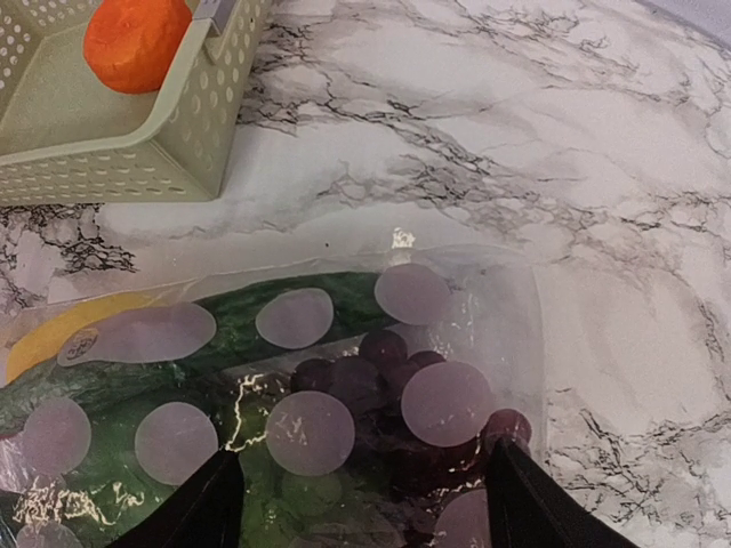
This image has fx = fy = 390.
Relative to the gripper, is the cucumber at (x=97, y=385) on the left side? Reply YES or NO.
YES.
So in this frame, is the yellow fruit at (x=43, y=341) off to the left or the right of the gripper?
Left.
